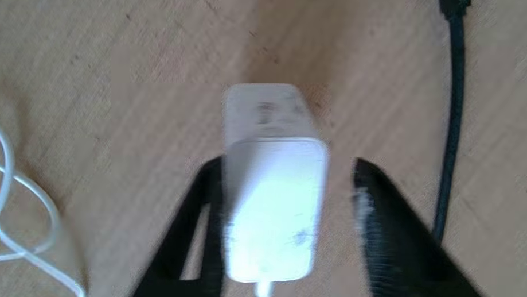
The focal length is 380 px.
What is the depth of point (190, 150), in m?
0.16
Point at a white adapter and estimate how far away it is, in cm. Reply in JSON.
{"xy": [277, 155], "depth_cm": 10.7}
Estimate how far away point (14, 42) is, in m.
0.14
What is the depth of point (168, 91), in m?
0.15
